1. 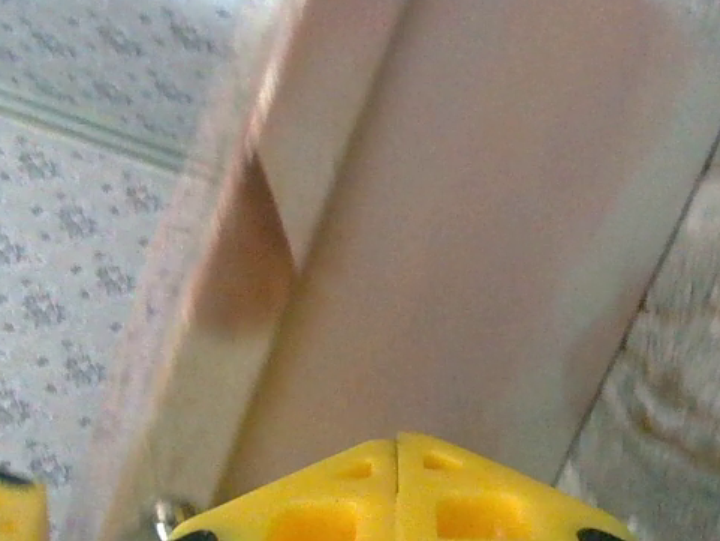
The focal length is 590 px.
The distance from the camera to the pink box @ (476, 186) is 10.1cm.
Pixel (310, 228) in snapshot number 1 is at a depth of 9.5cm.
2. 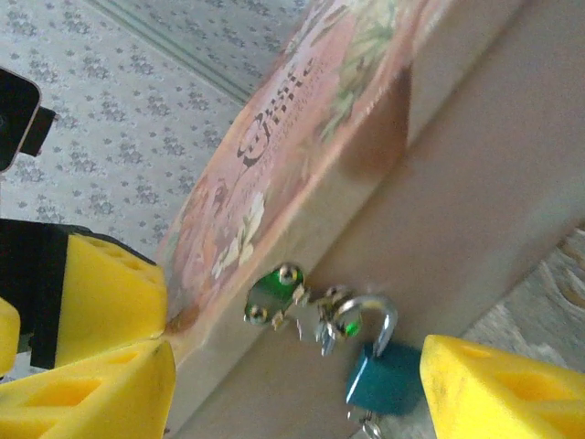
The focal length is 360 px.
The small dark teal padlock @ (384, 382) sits 12.0cm from the camera.
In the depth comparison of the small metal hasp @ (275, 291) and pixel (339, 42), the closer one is the small metal hasp @ (275, 291).
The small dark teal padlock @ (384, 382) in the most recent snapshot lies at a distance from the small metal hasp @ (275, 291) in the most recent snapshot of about 5.4cm.
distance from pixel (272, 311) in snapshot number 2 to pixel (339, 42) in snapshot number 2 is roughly 9.8cm
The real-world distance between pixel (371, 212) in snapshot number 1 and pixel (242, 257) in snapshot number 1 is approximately 2.2cm.
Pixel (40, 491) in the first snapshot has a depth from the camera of 13.4cm.
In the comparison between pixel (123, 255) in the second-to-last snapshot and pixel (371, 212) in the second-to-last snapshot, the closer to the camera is pixel (371, 212) in the second-to-last snapshot.
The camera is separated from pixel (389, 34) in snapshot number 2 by 9.5cm.
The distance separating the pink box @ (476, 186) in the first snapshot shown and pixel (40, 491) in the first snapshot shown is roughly 11.6cm.
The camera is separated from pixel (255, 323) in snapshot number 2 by 10.3cm.
